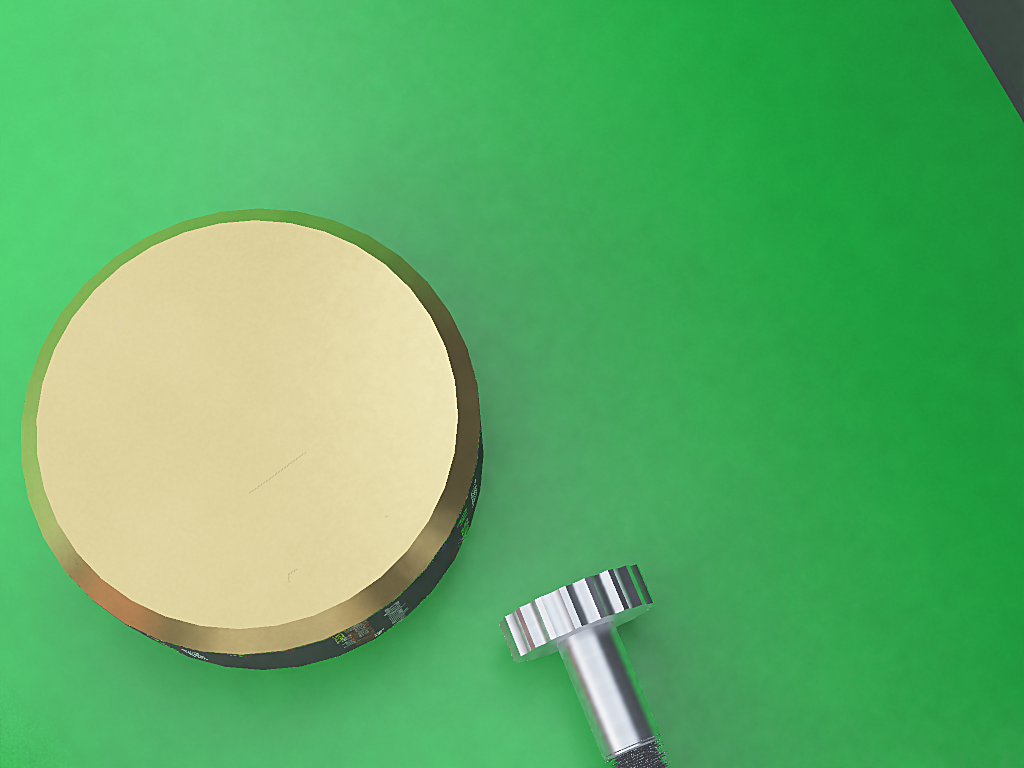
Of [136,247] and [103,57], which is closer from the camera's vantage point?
[136,247]

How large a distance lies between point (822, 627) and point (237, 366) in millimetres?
125

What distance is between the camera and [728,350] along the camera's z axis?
0.343 m

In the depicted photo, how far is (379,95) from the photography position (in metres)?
0.358

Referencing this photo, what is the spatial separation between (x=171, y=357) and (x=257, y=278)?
0.85 inches

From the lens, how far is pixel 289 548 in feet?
0.972

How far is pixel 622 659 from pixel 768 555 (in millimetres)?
42

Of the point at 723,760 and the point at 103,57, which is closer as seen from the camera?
the point at 723,760

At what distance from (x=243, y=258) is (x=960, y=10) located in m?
0.166

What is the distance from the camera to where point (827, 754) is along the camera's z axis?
0.321 metres

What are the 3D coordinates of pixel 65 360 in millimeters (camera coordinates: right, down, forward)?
(-82, -4, 306)

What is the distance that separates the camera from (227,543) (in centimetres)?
29.7

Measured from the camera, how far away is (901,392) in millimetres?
340

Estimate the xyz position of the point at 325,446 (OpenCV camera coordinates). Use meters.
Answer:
(-0.034, 0.011, 0.301)

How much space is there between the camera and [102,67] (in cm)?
36.0

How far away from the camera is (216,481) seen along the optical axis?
30.0 cm

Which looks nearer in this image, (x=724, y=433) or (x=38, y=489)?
(x=38, y=489)
